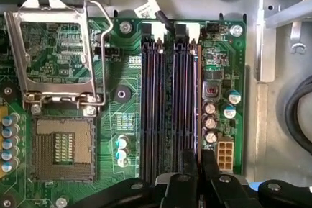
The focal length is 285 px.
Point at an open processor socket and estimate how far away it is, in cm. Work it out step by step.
Location: (62, 145)
Edges: (32, 149), (95, 149)
Apparent span = 95 - 32 = 63 px
Physical span ~ 4.1 cm
Depth = focal length * physical span / apparent span = 285 * 4.1 / 63 = 18.5 cm
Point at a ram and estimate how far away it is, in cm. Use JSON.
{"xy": [199, 109], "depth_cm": 17.0}
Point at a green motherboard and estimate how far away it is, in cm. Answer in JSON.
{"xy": [121, 116], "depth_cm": 18.6}
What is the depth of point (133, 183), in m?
0.107
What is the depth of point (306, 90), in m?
0.193
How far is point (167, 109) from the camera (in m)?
0.180
